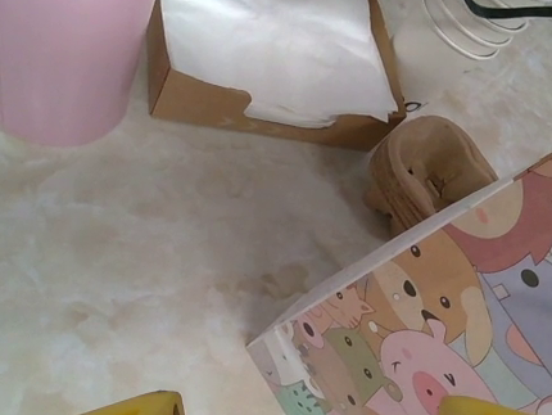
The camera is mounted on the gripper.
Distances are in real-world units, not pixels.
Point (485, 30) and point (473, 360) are 0.31 m apart.
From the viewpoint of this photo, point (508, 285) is 0.16 m away.
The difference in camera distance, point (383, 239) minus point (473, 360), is 0.26 m.
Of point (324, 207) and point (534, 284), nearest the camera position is point (534, 284).
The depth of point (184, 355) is 0.33 m.
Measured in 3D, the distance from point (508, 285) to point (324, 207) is 0.27 m.
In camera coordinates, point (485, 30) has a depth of 0.40 m.
